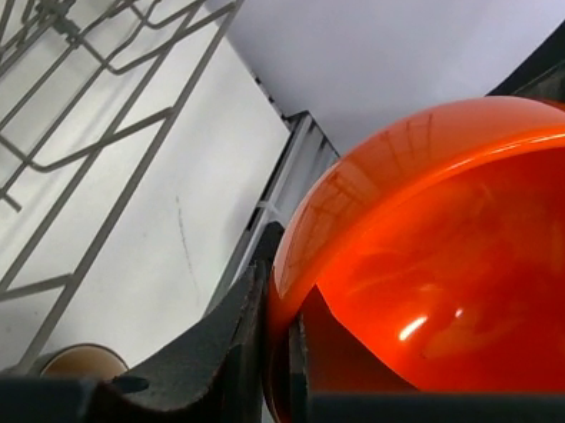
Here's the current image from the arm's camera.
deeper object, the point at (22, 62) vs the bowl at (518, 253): the point at (22, 62)
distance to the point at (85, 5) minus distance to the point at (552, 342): 30.9 cm
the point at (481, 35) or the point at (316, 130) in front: the point at (481, 35)
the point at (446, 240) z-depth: 17.3 cm
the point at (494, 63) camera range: 62.6 cm
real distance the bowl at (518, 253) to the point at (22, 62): 38.2 cm
